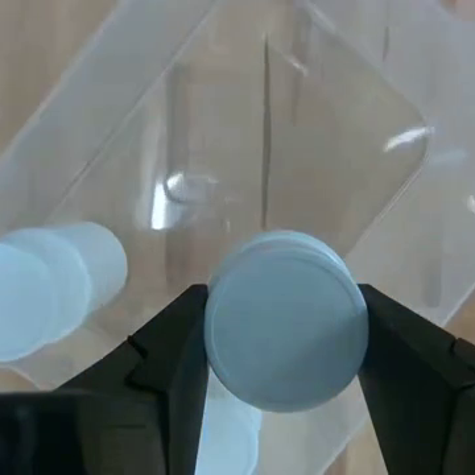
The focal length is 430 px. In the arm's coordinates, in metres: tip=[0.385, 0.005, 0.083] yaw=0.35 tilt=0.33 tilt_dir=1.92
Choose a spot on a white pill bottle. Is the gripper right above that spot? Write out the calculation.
White pill bottle: pixel (288, 338)
Where the gripper would land: (290, 311)
Error right in the image ≈ -0.003 m
Error up in the image ≈ -0.002 m
Image right, in the arm's axes = (cos(yaw), sin(yaw)) = (cos(0.35), sin(0.35)) = (0.939, 0.343)
Image up, in the arm's axes = (-sin(yaw), cos(yaw)) = (-0.343, 0.939)
Move = error right · image right + error up · image up = -0.003 · (0.939, 0.343) + (-0.002) · (-0.343, 0.939) = (-0.002, -0.003) m
New position = tip + move = (0.385, 0.005) + (-0.002, -0.003) = (0.383, 0.002) m
Length of the move = √((-0.002)² + (-0.003)²) = 0.004 m
Lined up (within 0.02 m)? 0.004 < 0.02, so yes
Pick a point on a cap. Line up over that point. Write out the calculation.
Cap: pixel (222, 355)
Where the gripper would land: (290, 311)
Error right in the image ≈ -0.017 m
Error up in the image ≈ -0.006 m
Image right, in the arm's axes = (cos(yaw), sin(yaw)) = (cos(0.35), sin(0.35)) = (0.939, 0.343)
Image up, in the arm's axes = (-sin(yaw), cos(yaw)) = (-0.343, 0.939)
Move = error right · image right + error up · image up = -0.017 · (0.939, 0.343) + (-0.006) · (-0.343, 0.939) = (-0.014, -0.011) m
New position = tip + move = (0.385, 0.005) + (-0.014, -0.011) = (0.371, -0.006) m
Length of the move = √((-0.014)² + (-0.011)²) = 0.018 m
Lined up before the move (within 0.02 m)? 0.018 < 0.02, so yes
